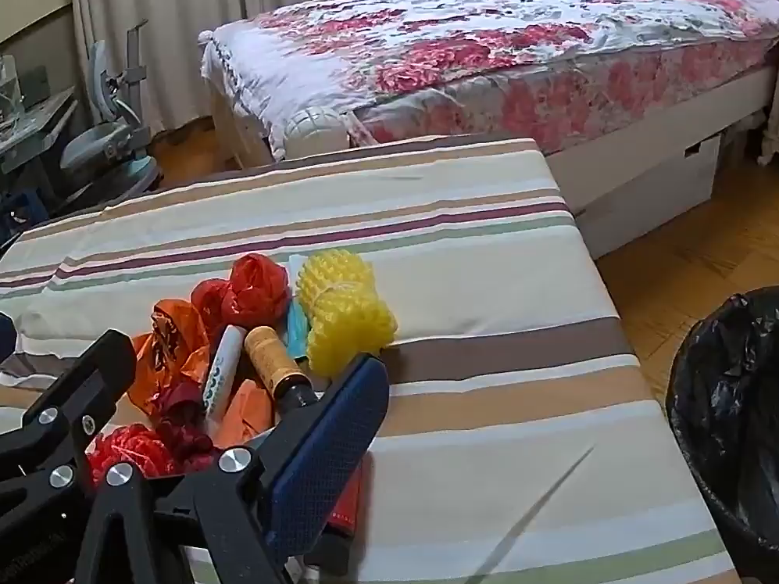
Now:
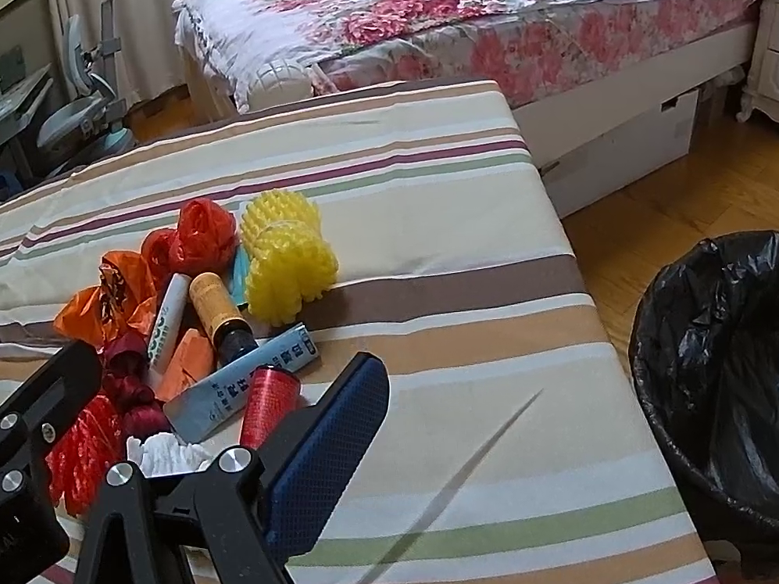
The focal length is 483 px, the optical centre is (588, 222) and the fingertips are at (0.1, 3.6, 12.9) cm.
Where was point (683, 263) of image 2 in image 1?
[715, 318]
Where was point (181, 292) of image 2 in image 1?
[236, 344]
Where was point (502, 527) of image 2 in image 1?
[558, 568]
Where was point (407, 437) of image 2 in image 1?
[468, 487]
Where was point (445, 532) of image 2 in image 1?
[508, 574]
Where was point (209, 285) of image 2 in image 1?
[265, 339]
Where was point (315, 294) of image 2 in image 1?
[372, 351]
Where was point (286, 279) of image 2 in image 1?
[347, 339]
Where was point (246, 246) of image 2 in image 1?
[303, 303]
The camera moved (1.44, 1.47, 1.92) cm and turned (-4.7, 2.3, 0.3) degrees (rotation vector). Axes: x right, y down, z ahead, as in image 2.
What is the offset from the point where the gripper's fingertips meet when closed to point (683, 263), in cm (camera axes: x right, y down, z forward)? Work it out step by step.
In image 1: (715, 318)
Lens distortion: too large to triangulate
Estimated depth ≈ 36.3 cm
Right of the camera = (x − centre x) × depth ÷ focal length = (683 − 588) × 36.3 ÷ 483 = 7.1 cm
Down from the camera = (y − centre y) × depth ÷ focal length = (263 − 222) × 36.3 ÷ 483 = 3.1 cm
From the fingertips = (right, down, depth) − fingertips = (7.1, 3.1, 36.3) − (0.1, 3.6, 12.9) = (7.0, -0.5, 23.4) cm
If I closed now, would that point be between the fingertips? no
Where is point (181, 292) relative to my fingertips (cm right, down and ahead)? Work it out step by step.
In image 1: (236, 344)
Lens distortion: too large to triangulate
Estimated depth ≈ 19.2 cm
Right of the camera ≈ -22.3 cm
Down from the camera ≈ 3.9 cm
From the fingertips = (right, down, depth) − fingertips = (-22.3, 3.9, 19.2) − (0.1, 3.6, 12.9) = (-22.4, 0.3, 6.3) cm
If I closed now, would that point be between the fingertips? no
